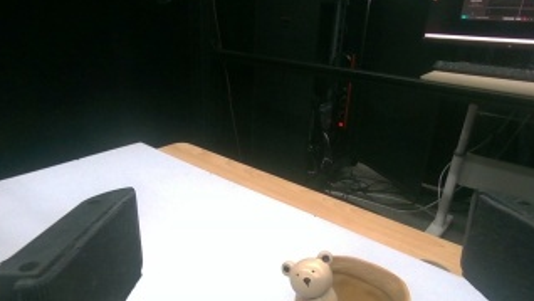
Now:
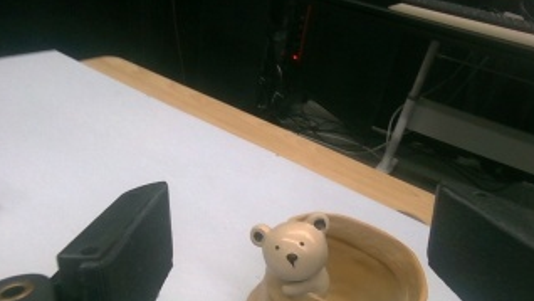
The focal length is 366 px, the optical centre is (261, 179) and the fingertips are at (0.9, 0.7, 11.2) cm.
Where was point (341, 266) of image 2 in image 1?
[357, 297]
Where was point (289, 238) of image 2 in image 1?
[305, 268]
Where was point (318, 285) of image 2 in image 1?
[327, 300]
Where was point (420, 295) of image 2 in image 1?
out of view
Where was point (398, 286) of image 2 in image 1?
out of view
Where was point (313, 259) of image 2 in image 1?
[321, 281]
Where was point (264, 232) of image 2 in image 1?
[290, 266]
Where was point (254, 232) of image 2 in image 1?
[283, 267]
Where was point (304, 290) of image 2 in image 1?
out of view
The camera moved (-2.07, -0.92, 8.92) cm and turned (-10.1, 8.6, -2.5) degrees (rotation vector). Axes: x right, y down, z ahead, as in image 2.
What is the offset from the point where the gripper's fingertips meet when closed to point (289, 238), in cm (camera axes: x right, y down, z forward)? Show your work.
Same point in image 1: (305, 268)
Lens distortion: small
Without the rotation = (305, 268) rotated by (10.1, -8.6, 2.5) degrees = (247, 202)
Shift in x = 247 − 289 = -42 px
Pixels from centre = 247 − 261 = -14 px
Depth = (focal length × move right − pixels from centre × move ahead) ÷ shift = (366 × (-2.07) − (-14) × 8.92) ÷ (-42) = (-757.62 − (-124.88)) ÷ (-42) = -632.74 ÷ (-42) = 15.1 cm
Right of the camera = (x − centre x) × depth ÷ focal length = (289 − 261) × 15.1 ÷ 366 = 1.2 cm
Down from the camera = (y − centre y) × depth ÷ focal length = (238 − 179) × 15.1 ÷ 366 = 2.4 cm
From the fingertips = (right, down, depth) − fingertips = (1.2, 2.4, 15.1) − (0.9, 0.7, 11.2) = (0.3, 1.7, 3.9) cm
Would the fingertips close on that exact spot? no
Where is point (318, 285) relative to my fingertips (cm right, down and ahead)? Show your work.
Same point in image 1: (327, 300)
Lens distortion: small
Without the rotation = (327, 300) rotated by (10.1, -8.6, 2.5) degrees = (266, 232)
Shift in y = 232 − 285 = -53 px
Pixels from centre = 232 − 179 = 53 px
Depth = (focal length × move down − pixels from centre × move ahead) ÷ shift = (366 × (-0.92) − 53 × 8.92) ÷ (-53) = (-336.72 − 472.76) ÷ (-53) = -809.48 ÷ (-53) = 15.3 cm
Right of the camera = (x − centre x) × depth ÷ focal length = (318 − 261) × 15.3 ÷ 366 = 2.4 cm
Down from the camera = (y − centre y) × depth ÷ focal length = (285 − 179) × 15.3 ÷ 366 = 4.4 cm
From the fingertips = (right, down, depth) − fingertips = (2.4, 4.4, 15.3) − (0.9, 0.7, 11.2) = (1.5, 3.7, 4.1) cm
Would the fingertips close on that exact spot? no
